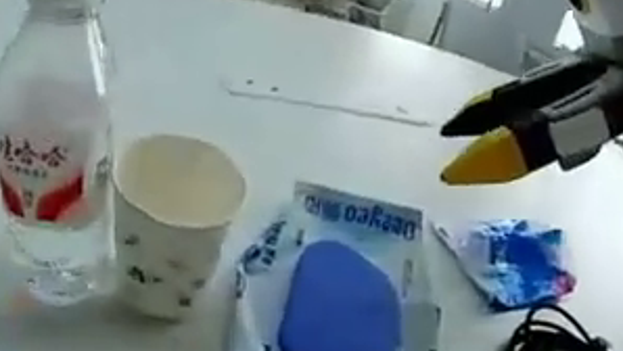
Going left to right through the image, is the blue packet at (513, 258) the first of the bottle at (49, 86) and the blue packet at (513, 258) you would count?
Answer:
no
If the gripper ignored the item closer to the image's top edge, which of the blue packet at (513, 258) or the paper cup would it pick?
Answer:
the blue packet
If this photo were rotated 180 degrees, would the blue packet at (513, 258) end up to the right or left of the paper cup?
Answer:
left
Which object has less sideways clearance from the picture's right border, the bottle at (49, 86) or the paper cup?
Answer:
the paper cup
If the two objects were slid sideways until they lined up along the camera's line of sight, which would block the other from view, the paper cup or the blue packet at (513, 258)?
Answer:
the paper cup
Using screen coordinates where y increases downward, is the dy needed to move a cursor from the bottle at (49, 86) to the paper cup negative or positive?
Answer:
positive
